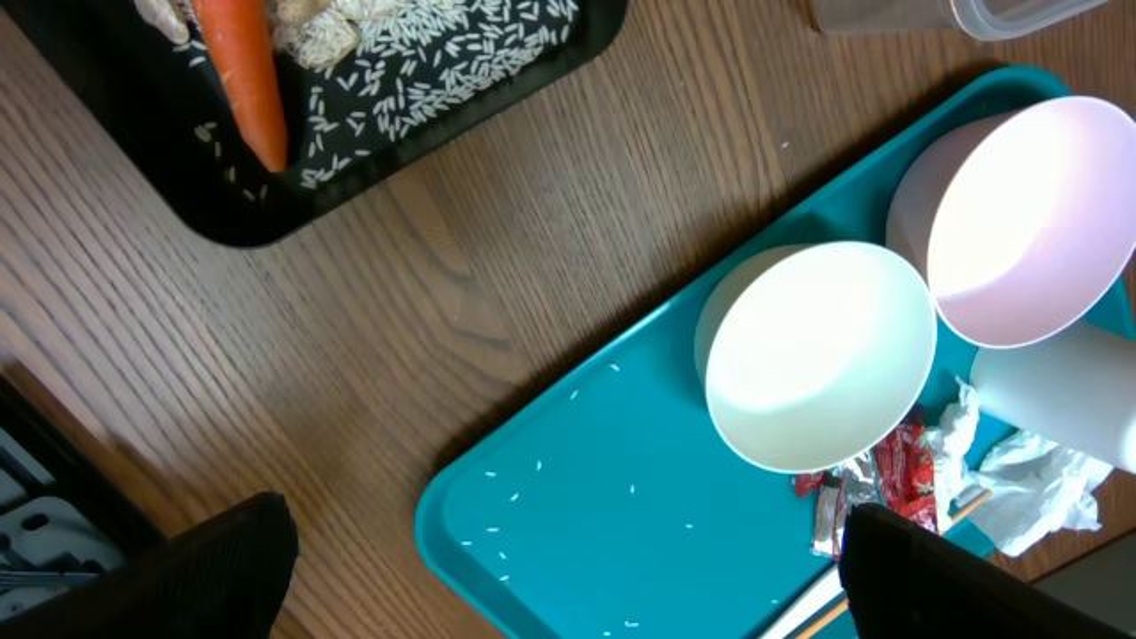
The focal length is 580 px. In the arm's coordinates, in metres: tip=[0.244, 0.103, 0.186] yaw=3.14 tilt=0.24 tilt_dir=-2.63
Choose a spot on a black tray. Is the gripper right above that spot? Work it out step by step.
Black tray: pixel (151, 98)
Going straight down, the gripper lands at: (484, 257)
Error right in the picture ≈ -0.126 m
Error up in the picture ≈ 0.070 m
Picture right, in the arm's axes = (cos(yaw), sin(yaw)) = (cos(3.14), sin(3.14)) = (-1.000, 0.002)
Picture up, in the arm's axes = (-sin(yaw), cos(yaw)) = (-0.002, -1.000)
Move = error right · picture right + error up · picture up = -0.126 · (-1.000, 0.002) + 0.070 · (-0.002, -1.000) = (0.126, -0.070) m
New position = tip + move = (0.244, 0.103) + (0.126, -0.070) = (0.370, 0.033) m
Distance to move = √(0.126² + (-0.070)²) = 0.144 m
Lined up (within 0.02 m)? 0.144 ≥ 0.02, so no
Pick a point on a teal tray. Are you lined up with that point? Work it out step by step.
Teal tray: pixel (600, 506)
Going straight down, the gripper lands at: (484, 257)
Error right in the picture ≈ 0.060 m
Error up in the picture ≈ -0.147 m
Picture right, in the arm's axes = (cos(yaw), sin(yaw)) = (cos(3.14), sin(3.14)) = (-1.000, 0.002)
Picture up, in the arm's axes = (-sin(yaw), cos(yaw)) = (-0.002, -1.000)
Move = error right · picture right + error up · picture up = 0.060 · (-1.000, 0.002) + (-0.147) · (-0.002, -1.000) = (-0.060, 0.147) m
New position = tip + move = (0.244, 0.103) + (-0.060, 0.147) = (0.184, 0.250) m
Distance to move = √((-0.060)² + 0.147²) = 0.159 m
Lined up (within 0.02 m)? 0.159 ≥ 0.02, so no
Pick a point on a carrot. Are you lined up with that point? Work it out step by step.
Carrot: pixel (254, 116)
Going straight down, the gripper lands at: (484, 257)
Error right in the picture ≈ -0.086 m
Error up in the picture ≈ 0.064 m
Picture right, in the arm's axes = (cos(yaw), sin(yaw)) = (cos(3.14), sin(3.14)) = (-1.000, 0.002)
Picture up, in the arm's axes = (-sin(yaw), cos(yaw)) = (-0.002, -1.000)
Move = error right · picture right + error up · picture up = -0.086 · (-1.000, 0.002) + 0.064 · (-0.002, -1.000) = (0.086, -0.064) m
New position = tip + move = (0.244, 0.103) + (0.086, -0.064) = (0.330, 0.039) m
Distance to move = √(0.086² + (-0.064)²) = 0.107 m
Lined up (within 0.02 m)? 0.107 ≥ 0.02, so no
